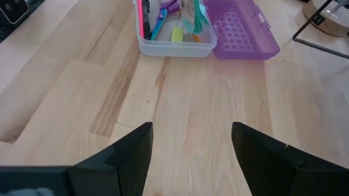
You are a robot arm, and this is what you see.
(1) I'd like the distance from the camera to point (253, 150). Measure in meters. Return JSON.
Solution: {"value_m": 0.081}
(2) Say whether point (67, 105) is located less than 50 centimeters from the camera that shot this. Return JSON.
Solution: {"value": true}
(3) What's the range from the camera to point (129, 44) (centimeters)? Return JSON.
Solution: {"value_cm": 30.2}
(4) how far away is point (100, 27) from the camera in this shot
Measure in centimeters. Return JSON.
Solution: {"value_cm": 30.5}
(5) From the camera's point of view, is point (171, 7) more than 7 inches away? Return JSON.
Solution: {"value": true}
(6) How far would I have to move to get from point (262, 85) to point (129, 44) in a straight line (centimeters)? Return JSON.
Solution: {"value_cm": 24.8}
